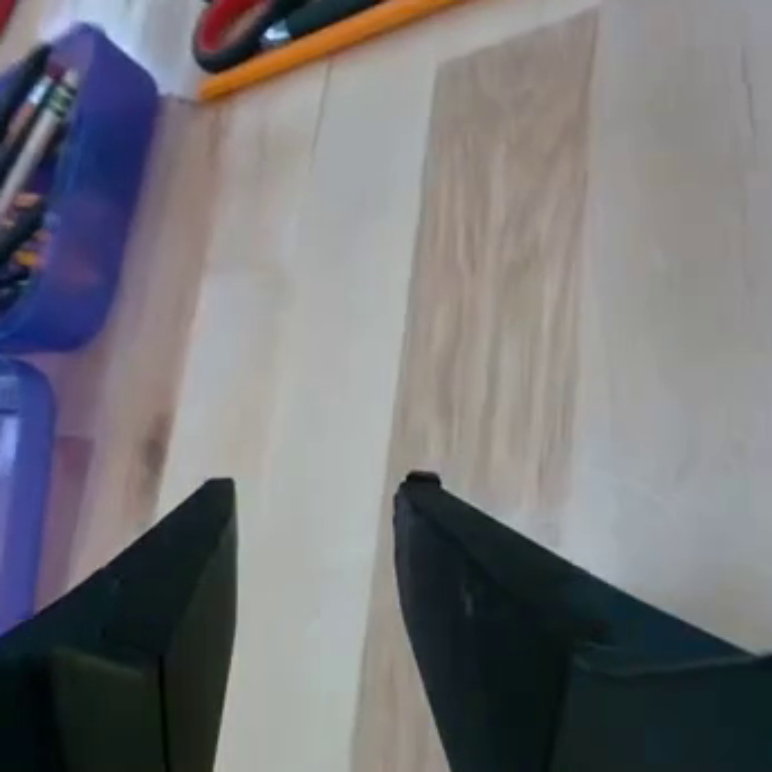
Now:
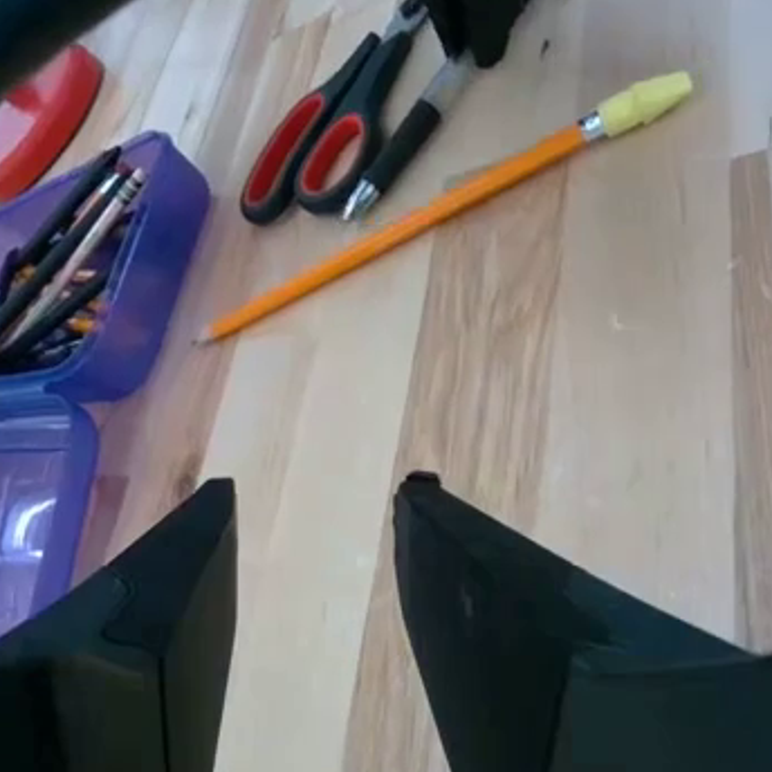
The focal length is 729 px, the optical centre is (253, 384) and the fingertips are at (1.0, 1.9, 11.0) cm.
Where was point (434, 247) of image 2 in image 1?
[426, 159]
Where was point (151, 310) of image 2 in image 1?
[101, 244]
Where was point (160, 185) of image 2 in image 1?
[96, 91]
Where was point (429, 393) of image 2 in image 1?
[428, 352]
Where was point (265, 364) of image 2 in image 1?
[236, 308]
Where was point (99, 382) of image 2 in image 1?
[52, 330]
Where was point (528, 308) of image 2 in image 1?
[546, 242]
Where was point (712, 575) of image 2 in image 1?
out of view
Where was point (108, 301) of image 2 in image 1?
[52, 234]
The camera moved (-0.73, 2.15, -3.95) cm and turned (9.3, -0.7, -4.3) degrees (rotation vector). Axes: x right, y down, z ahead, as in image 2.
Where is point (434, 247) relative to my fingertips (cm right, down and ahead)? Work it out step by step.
Match in image 1: (426, 159)
Lens distortion: small
With the camera's turn undone = (426, 159) rotated by (-9.3, 0.7, 4.3) degrees = (441, 296)
Shift in y = 296 − 247 = 49 px
Pixels from centre = 296 − 384 = -88 px
Depth = (focal length × move down − pixels from centre × move ahead) / shift = (729 × 2.15 − (-88) × (-3.95)) / 49 = (1567.35 − 347.6) / 49 = 1219.75 / 49 = 24.9 cm
Right of the camera = (x − centre x) × depth / focal length = (434 − 253) × 24.9 / 729 = 6.2 cm
Down from the camera = (y − centre y) × depth / focal length = (247 − 384) × 24.9 / 729 = -4.7 cm
Offset = (right, down, depth) − fingertips = (6.2, -4.7, 24.9) − (1.0, 1.9, 11.0) = (5.2, -6.6, 13.9) cm
If I closed now, would that point be between the fingertips? no
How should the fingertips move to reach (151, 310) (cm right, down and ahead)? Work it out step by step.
Match in image 1: (101, 244)
Lens distortion: small
With the camera's turn undone = (101, 244) rotated by (-9.3, 0.7, 4.3) degrees = (119, 354)
Shift in y = 354 − 310 = 44 px
Pixels from centre = 354 − 384 = -30 px
Depth = (focal length × move down − pixels from centre × move ahead) / shift = (729 × 2.15 − (-30) × (-3.95)) / 44 = (1567.35 − 118.5) / 44 = 1448.85 / 44 = 32.9 cm
Right of the camera = (x − centre x) × depth / focal length = (151 − 253) × 32.9 / 729 = -4.6 cm
Down from the camera = (y − centre y) × depth / focal length = (310 − 384) × 32.9 / 729 = -3.3 cm
Offset = (right, down, depth) − fingertips = (-4.6, -3.3, 32.9) − (1.0, 1.9, 11.0) = (-5.6, -5.2, 21.9) cm
If I closed now, would that point be between the fingertips? no
